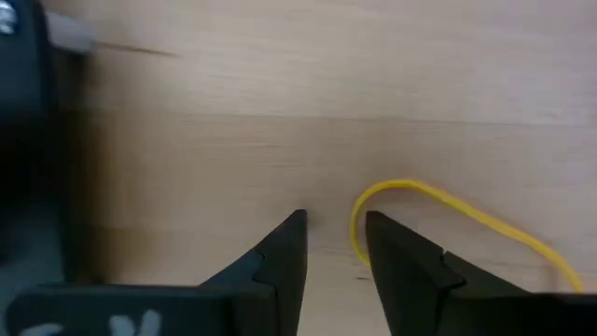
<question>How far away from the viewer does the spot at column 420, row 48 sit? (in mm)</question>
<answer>87 millimeters</answer>
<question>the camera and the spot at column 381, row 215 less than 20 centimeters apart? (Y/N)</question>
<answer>Y</answer>
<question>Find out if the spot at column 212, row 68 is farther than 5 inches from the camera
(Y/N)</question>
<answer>N</answer>
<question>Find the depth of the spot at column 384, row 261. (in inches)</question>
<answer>3.4 inches</answer>
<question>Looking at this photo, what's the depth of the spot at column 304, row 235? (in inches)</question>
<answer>3.5 inches</answer>
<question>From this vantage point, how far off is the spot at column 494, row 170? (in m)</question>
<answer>0.090 meters</answer>
